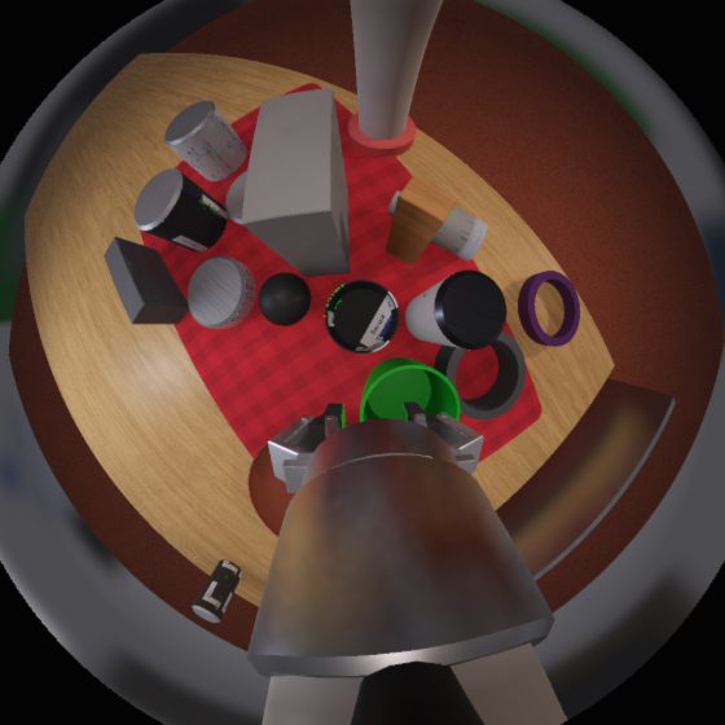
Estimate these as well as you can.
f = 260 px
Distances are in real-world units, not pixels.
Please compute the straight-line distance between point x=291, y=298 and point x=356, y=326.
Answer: 3 inches.
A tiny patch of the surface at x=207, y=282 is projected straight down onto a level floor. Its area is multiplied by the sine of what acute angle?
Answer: 90 deg.
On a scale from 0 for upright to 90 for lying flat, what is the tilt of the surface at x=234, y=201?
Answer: 90 deg.
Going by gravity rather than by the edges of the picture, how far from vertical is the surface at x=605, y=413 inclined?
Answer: 0 deg.
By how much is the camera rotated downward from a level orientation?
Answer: 83 deg.
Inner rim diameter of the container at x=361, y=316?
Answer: 3 inches.
